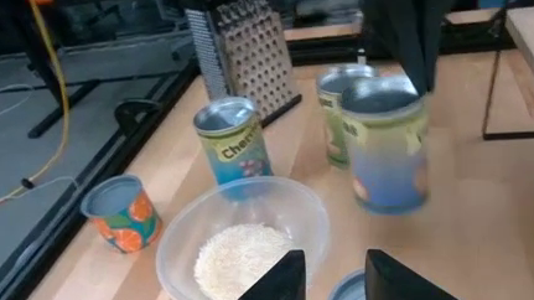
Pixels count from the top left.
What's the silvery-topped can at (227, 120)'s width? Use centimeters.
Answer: approximately 6.3 cm
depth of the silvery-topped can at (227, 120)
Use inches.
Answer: approximately 16.8 in
